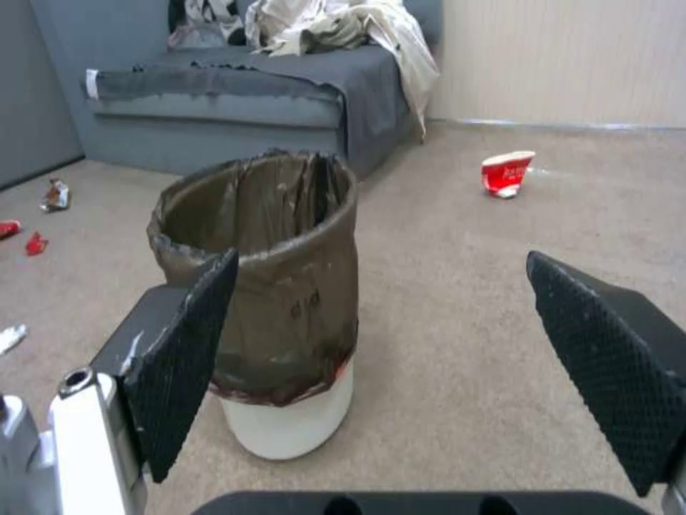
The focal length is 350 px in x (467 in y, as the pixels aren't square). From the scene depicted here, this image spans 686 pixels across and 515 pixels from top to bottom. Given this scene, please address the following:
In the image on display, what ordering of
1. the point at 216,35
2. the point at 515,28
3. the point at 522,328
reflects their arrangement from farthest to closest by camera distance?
1. the point at 216,35
2. the point at 515,28
3. the point at 522,328

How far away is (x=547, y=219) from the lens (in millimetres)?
864

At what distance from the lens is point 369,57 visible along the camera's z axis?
1055 mm

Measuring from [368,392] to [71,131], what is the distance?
1.824m

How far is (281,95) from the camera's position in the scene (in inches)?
38.61

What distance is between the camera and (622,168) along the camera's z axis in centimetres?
103.9

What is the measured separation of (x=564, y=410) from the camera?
47.8cm

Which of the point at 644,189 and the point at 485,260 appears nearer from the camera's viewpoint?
the point at 485,260

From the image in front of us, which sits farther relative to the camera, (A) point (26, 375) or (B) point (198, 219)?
(A) point (26, 375)

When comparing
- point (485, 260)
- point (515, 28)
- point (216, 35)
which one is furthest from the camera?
point (216, 35)

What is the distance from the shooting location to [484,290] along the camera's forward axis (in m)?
0.692

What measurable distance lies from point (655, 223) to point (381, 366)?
2.354 feet

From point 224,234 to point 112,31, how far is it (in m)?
1.495

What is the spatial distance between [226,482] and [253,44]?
1382 millimetres

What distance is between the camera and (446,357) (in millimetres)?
573

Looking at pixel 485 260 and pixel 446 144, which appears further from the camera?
pixel 446 144

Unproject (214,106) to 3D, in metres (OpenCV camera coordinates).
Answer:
(-0.410, -0.377, 1.118)

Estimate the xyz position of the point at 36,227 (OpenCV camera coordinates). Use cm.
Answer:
(-101.8, -9.3, 115.0)

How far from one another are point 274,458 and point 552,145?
123.4cm

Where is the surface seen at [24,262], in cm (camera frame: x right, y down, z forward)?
(-89.7, -0.5, 97.8)

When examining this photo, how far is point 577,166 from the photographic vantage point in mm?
1082

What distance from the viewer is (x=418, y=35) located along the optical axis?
4.065 ft

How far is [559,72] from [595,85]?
12.5 cm
